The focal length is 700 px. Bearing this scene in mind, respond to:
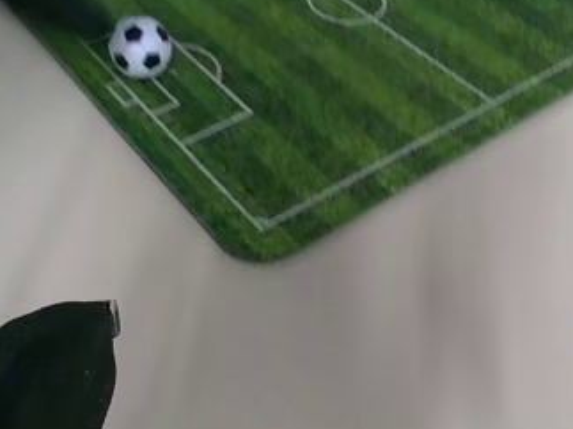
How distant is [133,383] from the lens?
0.189 meters

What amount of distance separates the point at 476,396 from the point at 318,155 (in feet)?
0.332

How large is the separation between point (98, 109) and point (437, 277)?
0.463 ft

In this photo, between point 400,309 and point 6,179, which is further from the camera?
point 6,179

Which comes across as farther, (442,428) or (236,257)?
(236,257)

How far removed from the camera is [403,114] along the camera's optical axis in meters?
0.260

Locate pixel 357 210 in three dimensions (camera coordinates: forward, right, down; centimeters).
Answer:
(22.7, 2.3, -0.1)

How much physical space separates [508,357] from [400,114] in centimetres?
10.5

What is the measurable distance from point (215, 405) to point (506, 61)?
181 millimetres

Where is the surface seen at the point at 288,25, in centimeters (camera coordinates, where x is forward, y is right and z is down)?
(30.1, 0.1, -7.8)

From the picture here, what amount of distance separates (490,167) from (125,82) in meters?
0.140

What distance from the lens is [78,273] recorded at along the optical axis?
216 mm

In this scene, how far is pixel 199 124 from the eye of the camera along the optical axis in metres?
0.259

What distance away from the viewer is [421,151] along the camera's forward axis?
245 mm

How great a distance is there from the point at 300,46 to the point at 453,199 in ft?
0.325

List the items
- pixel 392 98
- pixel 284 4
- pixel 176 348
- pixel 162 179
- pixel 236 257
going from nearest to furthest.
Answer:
pixel 176 348
pixel 236 257
pixel 162 179
pixel 392 98
pixel 284 4

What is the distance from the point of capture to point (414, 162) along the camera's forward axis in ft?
0.793

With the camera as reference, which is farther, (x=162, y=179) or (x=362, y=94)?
(x=362, y=94)

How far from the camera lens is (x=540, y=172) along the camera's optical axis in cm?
23.8

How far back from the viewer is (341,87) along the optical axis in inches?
10.66

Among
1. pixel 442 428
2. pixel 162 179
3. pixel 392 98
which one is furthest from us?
pixel 392 98

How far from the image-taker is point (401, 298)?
0.671 feet

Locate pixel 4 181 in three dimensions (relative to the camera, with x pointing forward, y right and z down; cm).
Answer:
(24.5, -9.5, -1.1)
